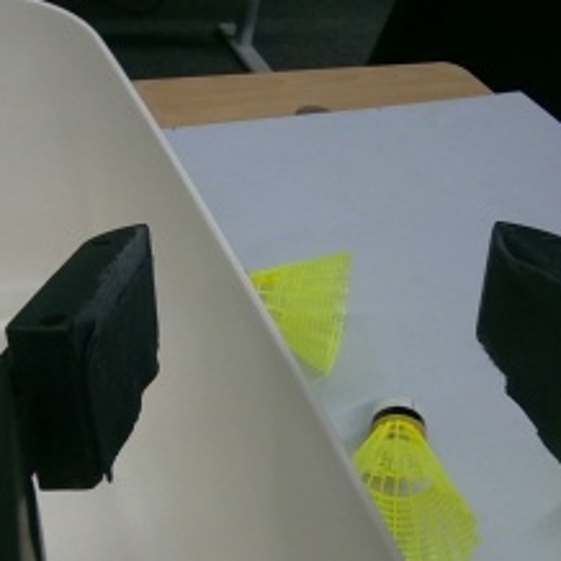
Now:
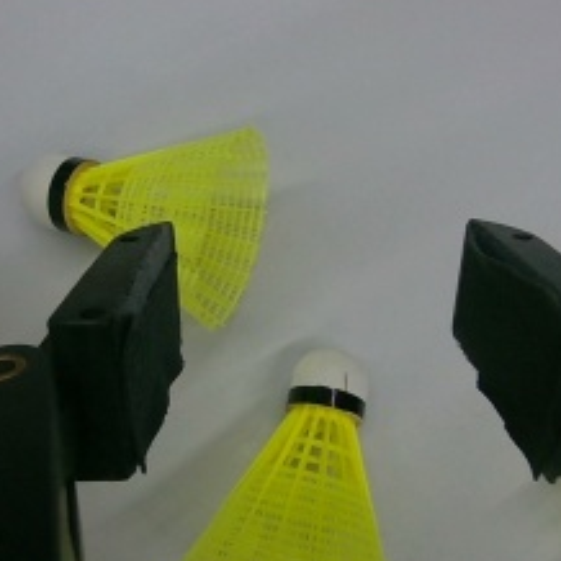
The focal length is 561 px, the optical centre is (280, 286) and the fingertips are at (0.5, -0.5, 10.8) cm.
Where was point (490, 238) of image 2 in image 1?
[519, 241]
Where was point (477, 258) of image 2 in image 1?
[505, 260]
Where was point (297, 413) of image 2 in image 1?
[381, 425]
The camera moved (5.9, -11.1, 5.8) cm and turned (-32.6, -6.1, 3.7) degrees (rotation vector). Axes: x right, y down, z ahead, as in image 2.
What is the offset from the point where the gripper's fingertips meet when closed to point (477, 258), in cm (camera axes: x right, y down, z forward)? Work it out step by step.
Match in image 1: (505, 260)
Lens distortion: small
Corrected for the turn = (505, 260) rotated by (32.6, 6.1, -3.7) degrees = (630, -148)
Shift in y = -148 - 258 = -406 px
Pixels from centre = -148 - 286 = -434 px
Depth = (focal length * move down - pixels from centre * move ahead) / shift = (561 * (-11.1) - (-434) * 5.8) / (-406) = (-6227.1 - (-2517.2)) / (-406) = -3709.9 / (-406) = 9.1 cm
Right of the camera = (x - centre x) * depth / focal length = (477 - 280) * 9.1 / 561 = 3.2 cm
Down from the camera = (y - centre y) * depth / focal length = (258 - 286) * 9.1 / 561 = -0.5 cm
Offset = (right, down, depth) - fingertips = (3.2, -0.5, 9.1) - (0.5, -0.5, 10.8) = (2.7, 0.0, -1.7) cm
Between the fingers? maybe
